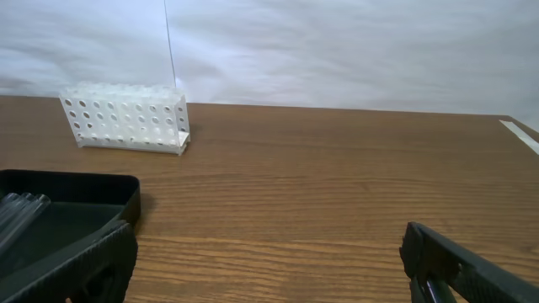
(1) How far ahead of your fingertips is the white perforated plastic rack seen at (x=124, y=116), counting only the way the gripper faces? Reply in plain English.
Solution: Ignoring sideways offset, the white perforated plastic rack seen at (x=124, y=116) is ahead of the fingertips along the tool axis by 12.5 inches.
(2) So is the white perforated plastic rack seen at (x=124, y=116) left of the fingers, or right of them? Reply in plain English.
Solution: To reach the white perforated plastic rack seen at (x=124, y=116), the hand has to go left.
